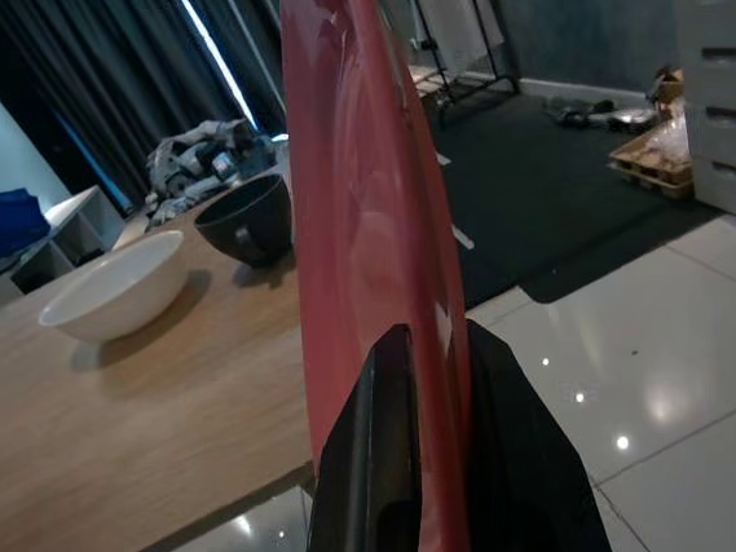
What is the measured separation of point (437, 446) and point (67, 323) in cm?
47.4

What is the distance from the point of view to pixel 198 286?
501 millimetres

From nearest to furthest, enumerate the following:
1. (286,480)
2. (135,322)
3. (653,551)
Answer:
(286,480)
(135,322)
(653,551)

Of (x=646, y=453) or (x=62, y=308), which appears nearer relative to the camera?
(x=62, y=308)

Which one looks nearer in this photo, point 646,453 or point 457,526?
point 457,526

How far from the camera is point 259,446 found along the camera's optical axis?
0.887 feet

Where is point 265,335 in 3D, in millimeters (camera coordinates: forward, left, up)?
(368, 71, -42)

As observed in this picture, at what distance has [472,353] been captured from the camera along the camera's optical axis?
0.273ft

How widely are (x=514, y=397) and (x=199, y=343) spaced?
1.195 feet

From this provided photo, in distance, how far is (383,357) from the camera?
0.082 meters

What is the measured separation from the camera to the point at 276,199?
1.481 feet

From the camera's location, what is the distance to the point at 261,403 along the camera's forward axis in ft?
0.983

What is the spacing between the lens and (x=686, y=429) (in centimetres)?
89.6

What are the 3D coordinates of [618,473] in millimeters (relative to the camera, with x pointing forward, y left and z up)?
(887, -429, -338)

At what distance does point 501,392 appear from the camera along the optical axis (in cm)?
7.5

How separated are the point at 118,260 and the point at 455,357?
1.862ft

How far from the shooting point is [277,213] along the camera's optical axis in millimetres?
453

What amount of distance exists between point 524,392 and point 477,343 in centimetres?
1.1

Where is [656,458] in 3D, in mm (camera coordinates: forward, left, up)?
(881, -490, -310)

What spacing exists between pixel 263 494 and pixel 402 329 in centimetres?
19.2

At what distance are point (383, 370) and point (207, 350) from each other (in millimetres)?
333

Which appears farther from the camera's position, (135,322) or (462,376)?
(135,322)

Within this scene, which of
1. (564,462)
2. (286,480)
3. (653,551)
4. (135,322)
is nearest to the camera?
(564,462)
